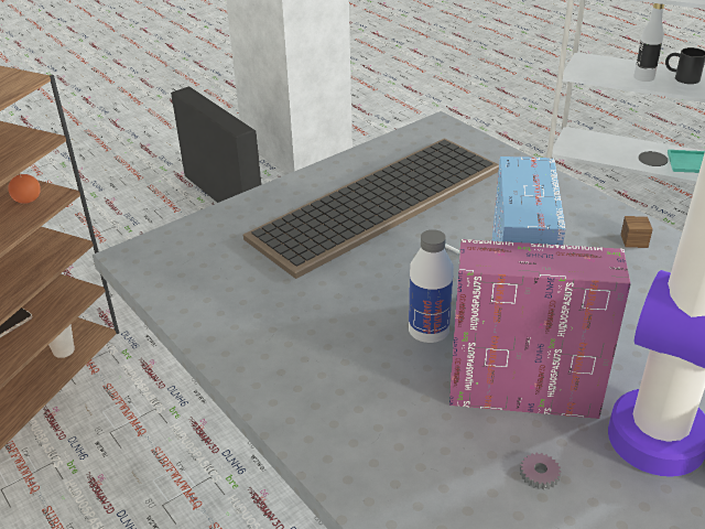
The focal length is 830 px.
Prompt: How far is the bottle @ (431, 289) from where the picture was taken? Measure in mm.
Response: 1024 mm

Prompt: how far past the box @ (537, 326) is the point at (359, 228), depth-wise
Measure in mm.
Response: 356 mm

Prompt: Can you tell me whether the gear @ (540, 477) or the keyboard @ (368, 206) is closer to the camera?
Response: The gear

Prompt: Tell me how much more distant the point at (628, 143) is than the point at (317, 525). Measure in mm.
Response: 1126 mm

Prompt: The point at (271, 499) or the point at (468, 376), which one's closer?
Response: The point at (468, 376)

